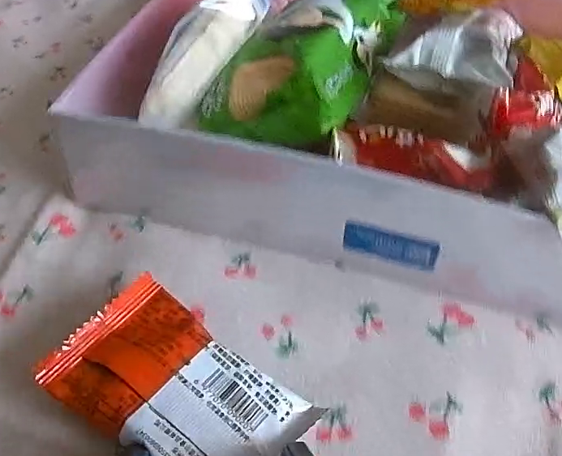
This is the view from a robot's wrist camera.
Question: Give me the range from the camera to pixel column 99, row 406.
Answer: 15.0cm

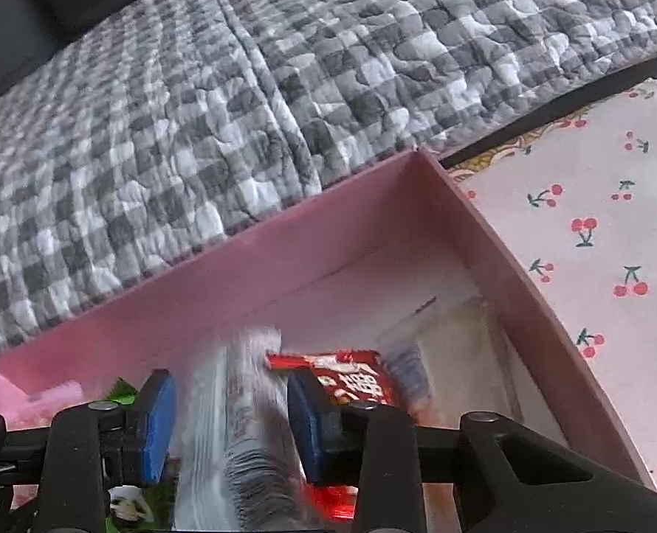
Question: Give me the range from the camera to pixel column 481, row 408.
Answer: 17.1cm

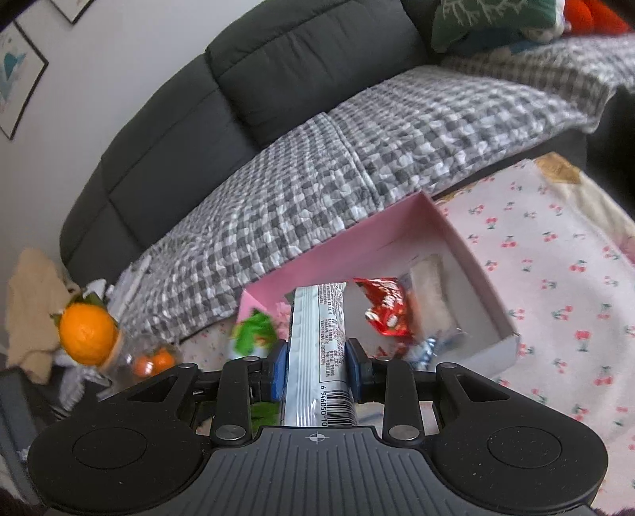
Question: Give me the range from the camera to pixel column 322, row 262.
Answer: 34.8cm

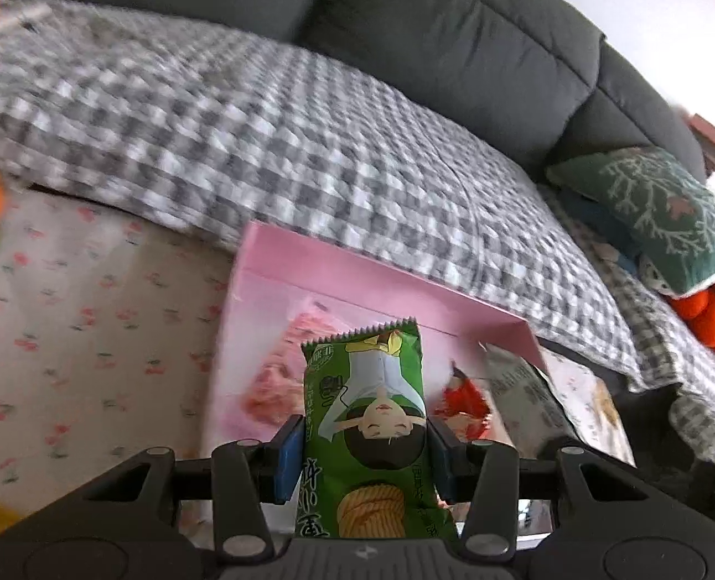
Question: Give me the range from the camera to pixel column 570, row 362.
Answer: 40.5cm

